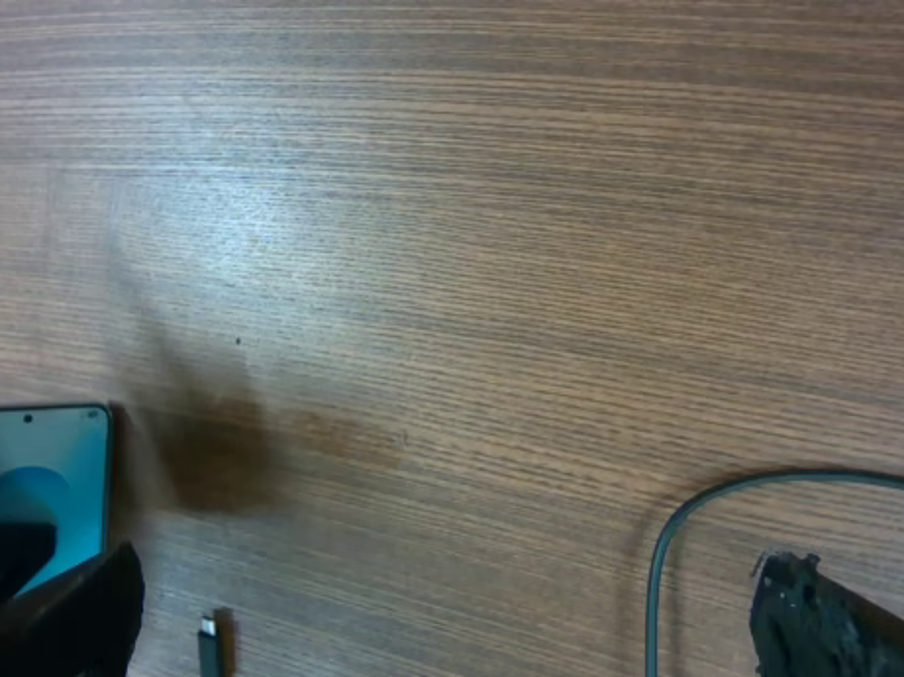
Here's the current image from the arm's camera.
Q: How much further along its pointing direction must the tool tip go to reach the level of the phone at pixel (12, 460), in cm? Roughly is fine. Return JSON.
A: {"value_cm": 13}
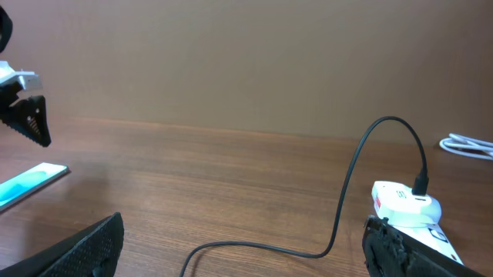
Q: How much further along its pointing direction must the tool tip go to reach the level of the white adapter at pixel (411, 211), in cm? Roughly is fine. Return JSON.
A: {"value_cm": 17}
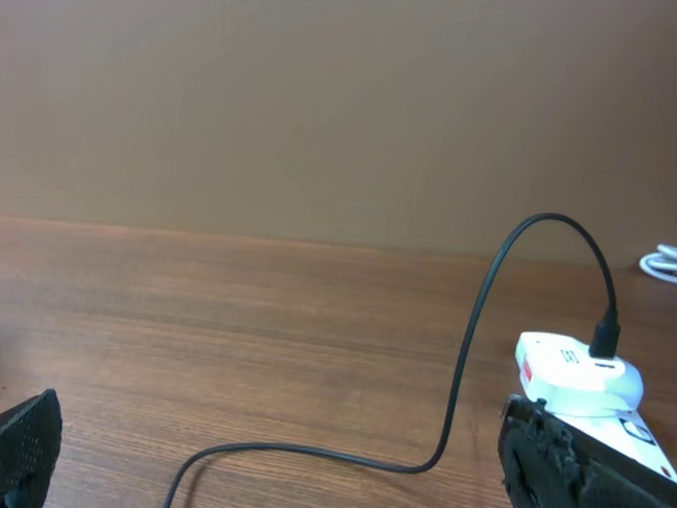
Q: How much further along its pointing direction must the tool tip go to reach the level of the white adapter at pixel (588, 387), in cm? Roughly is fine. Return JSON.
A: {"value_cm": 17}
